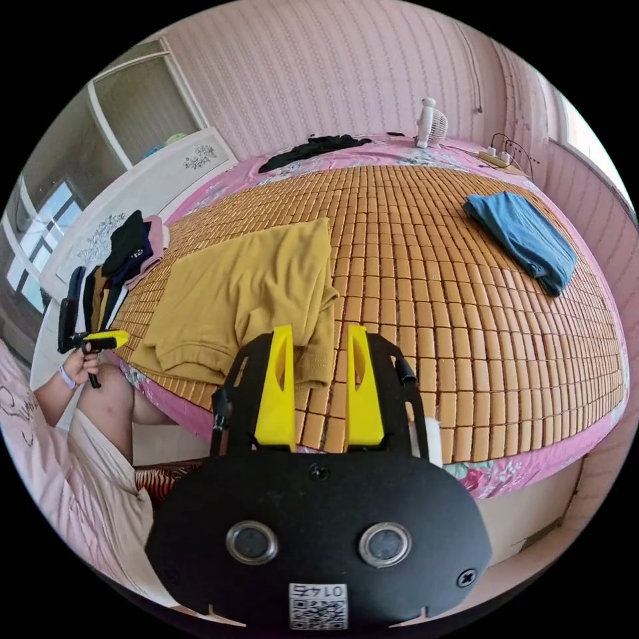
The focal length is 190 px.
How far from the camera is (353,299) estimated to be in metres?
0.273

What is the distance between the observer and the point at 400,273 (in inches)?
10.93

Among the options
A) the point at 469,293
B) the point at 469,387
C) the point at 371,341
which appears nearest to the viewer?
the point at 371,341

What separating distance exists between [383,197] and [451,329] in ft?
1.316

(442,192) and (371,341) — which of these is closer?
(371,341)

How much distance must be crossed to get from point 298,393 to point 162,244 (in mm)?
945

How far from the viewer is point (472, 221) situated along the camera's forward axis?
30.6 cm

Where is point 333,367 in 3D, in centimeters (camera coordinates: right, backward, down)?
(1.7, -23.3, 5.3)

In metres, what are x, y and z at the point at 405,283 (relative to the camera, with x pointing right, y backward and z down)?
(0.132, -0.266, -0.065)

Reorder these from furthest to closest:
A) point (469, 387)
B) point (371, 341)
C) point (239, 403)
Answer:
point (469, 387), point (371, 341), point (239, 403)

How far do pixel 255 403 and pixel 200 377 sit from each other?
0.867 ft

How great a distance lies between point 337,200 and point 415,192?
0.227 metres

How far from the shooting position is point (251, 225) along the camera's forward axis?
1.625ft

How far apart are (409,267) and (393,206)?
0.755 ft

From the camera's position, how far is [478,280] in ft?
0.773

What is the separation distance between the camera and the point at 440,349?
0.208 meters

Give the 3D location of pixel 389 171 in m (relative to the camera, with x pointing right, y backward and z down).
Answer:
(0.249, -0.512, -0.560)

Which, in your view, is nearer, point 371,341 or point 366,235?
point 371,341

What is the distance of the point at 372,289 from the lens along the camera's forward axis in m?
0.274

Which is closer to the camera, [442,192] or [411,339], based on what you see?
[411,339]

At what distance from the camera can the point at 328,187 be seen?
51.8 centimetres

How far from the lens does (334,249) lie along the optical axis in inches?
13.31

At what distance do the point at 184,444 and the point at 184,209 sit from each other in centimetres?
158.3
